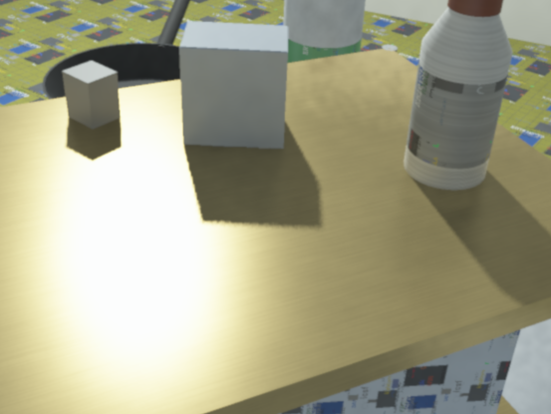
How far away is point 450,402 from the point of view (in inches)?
17.90

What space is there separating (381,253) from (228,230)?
0.276 ft

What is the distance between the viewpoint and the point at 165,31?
112.7 centimetres

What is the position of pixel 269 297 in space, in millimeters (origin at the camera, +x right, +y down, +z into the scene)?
(-3, 45, 381)

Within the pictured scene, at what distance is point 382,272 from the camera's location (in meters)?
0.401

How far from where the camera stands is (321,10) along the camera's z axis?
0.807 m

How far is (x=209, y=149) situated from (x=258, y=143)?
1.25 inches

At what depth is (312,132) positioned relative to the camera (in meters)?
0.525

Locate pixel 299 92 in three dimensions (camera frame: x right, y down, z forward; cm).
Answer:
(1.8, -8.5, 57.5)

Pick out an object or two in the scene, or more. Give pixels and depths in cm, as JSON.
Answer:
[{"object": "block", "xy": [92, 94], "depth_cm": 50.4}, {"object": "bottle", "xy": [459, 88], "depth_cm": 43.4}, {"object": "box", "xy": [233, 84], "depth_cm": 47.9}]

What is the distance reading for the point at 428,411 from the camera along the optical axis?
457 mm

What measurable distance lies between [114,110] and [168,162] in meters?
0.068

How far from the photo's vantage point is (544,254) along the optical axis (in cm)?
41.9

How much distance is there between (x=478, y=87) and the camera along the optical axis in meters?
0.433
